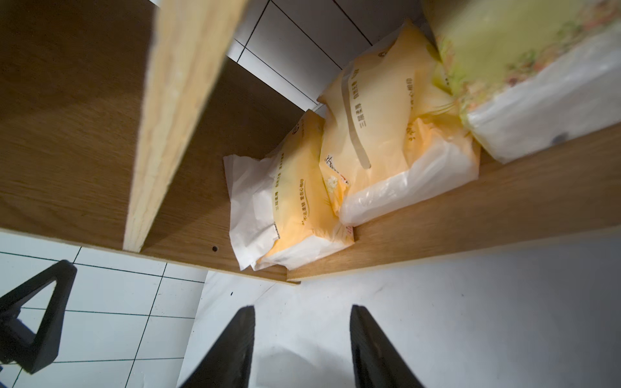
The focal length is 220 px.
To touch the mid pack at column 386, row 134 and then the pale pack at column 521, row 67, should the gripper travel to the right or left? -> right
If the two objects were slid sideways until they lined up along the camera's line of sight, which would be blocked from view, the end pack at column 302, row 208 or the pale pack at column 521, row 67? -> the end pack
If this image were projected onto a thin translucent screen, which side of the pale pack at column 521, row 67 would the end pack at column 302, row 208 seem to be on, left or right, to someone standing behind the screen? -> right
